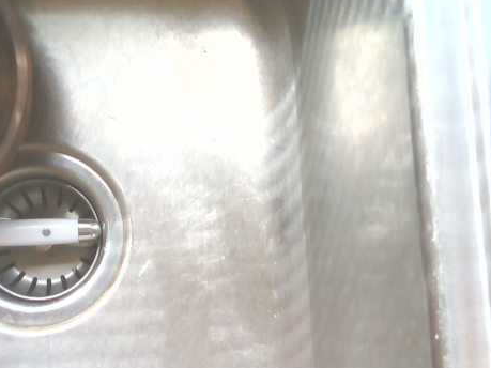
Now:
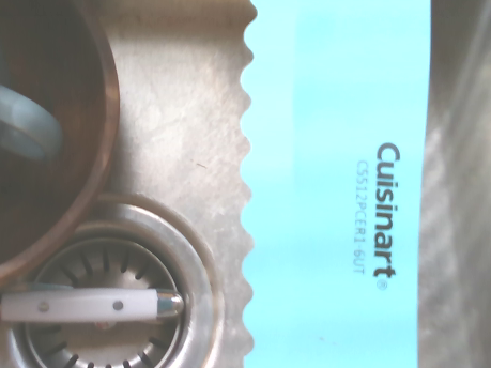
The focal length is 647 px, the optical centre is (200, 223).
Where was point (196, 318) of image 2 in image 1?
[110, 240]
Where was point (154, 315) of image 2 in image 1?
[76, 238]
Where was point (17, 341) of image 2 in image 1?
out of view
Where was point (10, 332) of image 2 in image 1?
out of view
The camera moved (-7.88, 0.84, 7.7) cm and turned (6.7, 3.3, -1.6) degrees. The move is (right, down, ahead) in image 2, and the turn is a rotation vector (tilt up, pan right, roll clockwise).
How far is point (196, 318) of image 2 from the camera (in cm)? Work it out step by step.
In image 1: (110, 240)
Lens distortion: small
With the camera's turn undone = (110, 240) rotated by (-6.7, -3.3, 1.6) degrees = (69, 314)
Parallax in x = 69 - 196 = -127 px
Pixels from centre = 69 - 200 = -131 px
Depth = (focal length * move right - pixels from centre * move ahead) / parallax = (647 * (-7.88) - (-131) * 7.7) / (-127) = (-5098.36 - (-1008.7)) / (-127) = -4089.66 / (-127) = 32.2 cm
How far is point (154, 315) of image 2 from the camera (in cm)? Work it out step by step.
In image 1: (76, 238)
Lens distortion: small
With the camera's turn undone = (76, 238) rotated by (-6.7, -3.3, 1.6) degrees = (34, 311)
Parallax in x = 34 - 154 = -120 px
Pixels from centre = 34 - 200 = -166 px
Depth = (focal length * move right - pixels from centre * move ahead) / parallax = (647 * (-7.88) - (-166) * 7.7) / (-120) = (-5098.36 - (-1278.2)) / (-120) = -3820.16 / (-120) = 31.8 cm
